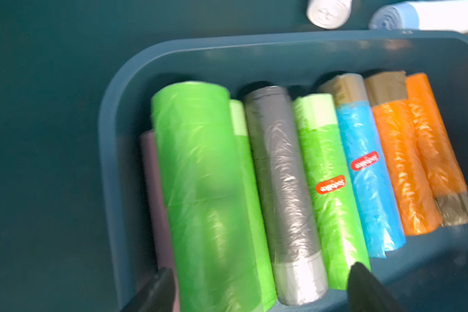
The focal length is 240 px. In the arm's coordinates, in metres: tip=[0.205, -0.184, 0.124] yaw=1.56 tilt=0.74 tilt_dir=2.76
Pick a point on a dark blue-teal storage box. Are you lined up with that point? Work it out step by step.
Dark blue-teal storage box: pixel (107, 128)
Spot straight below the gripper: (239, 251)
Offset right in the picture ≈ -0.071 m
Offset up in the picture ≈ 0.060 m
Picture right, in the arm's axes = (cos(yaw), sin(yaw)) = (cos(1.56), sin(1.56)) = (0.011, 1.000)
Picture up, in the arm's axes = (-sin(yaw), cos(yaw)) = (-1.000, 0.011)
Move = offset right × picture right + offset up × picture up = -0.071 × (0.011, 1.000) + 0.060 × (-1.000, 0.011) = (-0.061, -0.070) m
New position = tip + move = (0.205, -0.184) + (-0.061, -0.070) = (0.144, -0.254) m
Distance to move = √((-0.061)² + (-0.070)²) = 0.093 m
Lined up (within 0.02 m)? 0.093 ≥ 0.02, so no
